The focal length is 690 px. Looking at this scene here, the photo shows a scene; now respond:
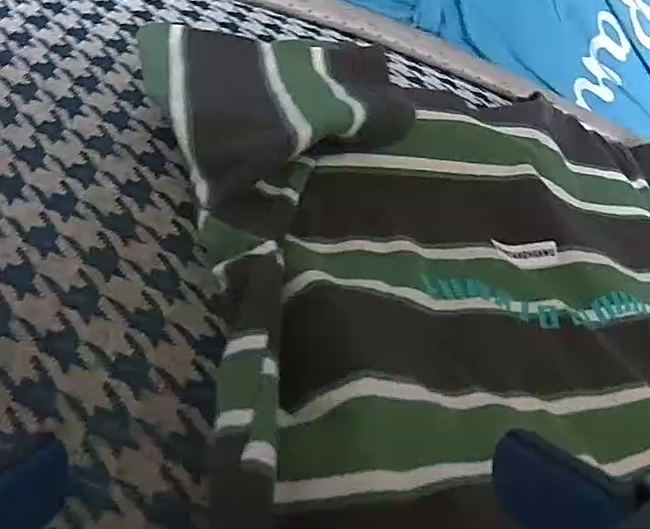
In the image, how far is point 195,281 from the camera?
25.4 centimetres

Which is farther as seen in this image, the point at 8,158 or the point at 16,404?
the point at 8,158

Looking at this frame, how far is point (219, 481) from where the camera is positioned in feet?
0.57

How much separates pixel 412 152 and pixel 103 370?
196 millimetres

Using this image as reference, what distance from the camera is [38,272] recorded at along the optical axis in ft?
0.75

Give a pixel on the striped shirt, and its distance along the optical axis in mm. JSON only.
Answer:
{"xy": [495, 306], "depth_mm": 300}

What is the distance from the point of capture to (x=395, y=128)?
13.14 inches

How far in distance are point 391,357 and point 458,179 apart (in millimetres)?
138

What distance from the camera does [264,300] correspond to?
9.01 inches

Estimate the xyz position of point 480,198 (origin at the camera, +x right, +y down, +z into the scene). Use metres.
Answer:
(0.079, -0.034, 0.343)

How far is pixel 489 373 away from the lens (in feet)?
0.88

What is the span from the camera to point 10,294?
21.7cm

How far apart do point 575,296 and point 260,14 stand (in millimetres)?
276

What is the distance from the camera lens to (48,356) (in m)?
0.20

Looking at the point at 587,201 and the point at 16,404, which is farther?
the point at 587,201

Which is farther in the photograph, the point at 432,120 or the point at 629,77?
the point at 629,77

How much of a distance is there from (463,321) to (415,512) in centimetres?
10.8

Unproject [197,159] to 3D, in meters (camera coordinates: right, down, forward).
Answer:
(-0.051, -0.042, 0.272)
